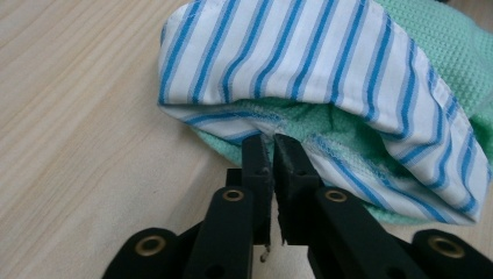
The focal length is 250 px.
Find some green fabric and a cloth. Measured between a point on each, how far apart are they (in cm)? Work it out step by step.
Green fabric: at (456, 43), depth: about 11.3 cm
Cloth: at (307, 70), depth: about 10.3 cm
Difference in the image plane: about 7.1 cm
Depth difference = 11.3 - 10.3 = 1.0 cm
Straight-line distance = sqrt(difference in the image plane^2 + depth difference^2) = sqrt(7.1^2 + 1.0^2) = 7.2 cm
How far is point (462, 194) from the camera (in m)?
0.096
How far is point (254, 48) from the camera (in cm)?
10.8
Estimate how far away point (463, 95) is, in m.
0.110
